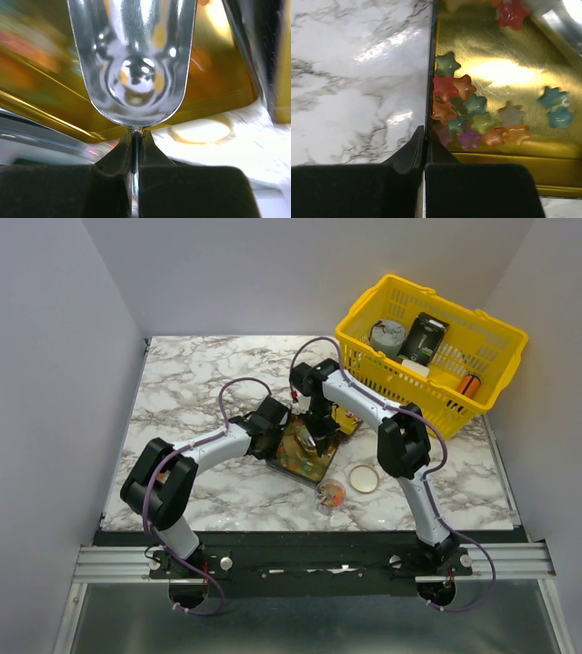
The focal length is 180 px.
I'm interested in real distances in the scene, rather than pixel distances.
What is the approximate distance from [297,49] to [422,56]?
0.335 feet

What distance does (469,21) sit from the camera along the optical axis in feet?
0.425

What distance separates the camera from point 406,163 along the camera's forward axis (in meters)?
0.079

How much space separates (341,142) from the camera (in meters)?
0.178

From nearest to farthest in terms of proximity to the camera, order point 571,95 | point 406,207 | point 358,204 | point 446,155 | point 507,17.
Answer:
point 358,204
point 406,207
point 446,155
point 507,17
point 571,95

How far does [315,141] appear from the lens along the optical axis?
178 millimetres

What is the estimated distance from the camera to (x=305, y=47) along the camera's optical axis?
0.467 ft

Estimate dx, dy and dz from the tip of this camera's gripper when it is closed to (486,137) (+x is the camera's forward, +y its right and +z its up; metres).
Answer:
(0.013, 0.051, -0.005)

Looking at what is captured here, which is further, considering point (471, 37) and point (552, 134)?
point (552, 134)

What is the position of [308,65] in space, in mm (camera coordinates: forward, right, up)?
(148, -108, 38)

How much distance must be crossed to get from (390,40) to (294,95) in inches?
4.05

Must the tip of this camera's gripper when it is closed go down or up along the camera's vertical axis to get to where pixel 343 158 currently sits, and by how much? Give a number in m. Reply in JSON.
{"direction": "down", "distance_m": 0.031}

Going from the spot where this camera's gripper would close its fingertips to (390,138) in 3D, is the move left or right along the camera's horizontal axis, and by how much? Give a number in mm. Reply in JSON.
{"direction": "left", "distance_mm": 40}

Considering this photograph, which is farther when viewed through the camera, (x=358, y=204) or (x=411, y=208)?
(x=411, y=208)

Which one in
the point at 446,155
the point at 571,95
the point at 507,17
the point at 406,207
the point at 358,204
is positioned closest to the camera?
the point at 358,204

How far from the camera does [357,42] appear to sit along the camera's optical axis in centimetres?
14.0

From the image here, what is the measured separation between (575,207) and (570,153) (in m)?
0.086

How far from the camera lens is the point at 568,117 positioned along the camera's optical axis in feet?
0.520

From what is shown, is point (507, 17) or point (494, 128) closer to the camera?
point (507, 17)

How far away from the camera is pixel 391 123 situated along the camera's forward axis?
16.8 cm

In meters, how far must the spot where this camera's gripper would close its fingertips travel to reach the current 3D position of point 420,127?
0.010

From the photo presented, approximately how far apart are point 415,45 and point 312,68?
0.297ft

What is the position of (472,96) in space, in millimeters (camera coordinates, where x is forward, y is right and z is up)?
(148, 29, 12)

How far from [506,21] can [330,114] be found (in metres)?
0.169

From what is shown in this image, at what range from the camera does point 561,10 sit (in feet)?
0.398

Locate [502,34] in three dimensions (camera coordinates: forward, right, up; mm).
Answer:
(132, 48, 57)
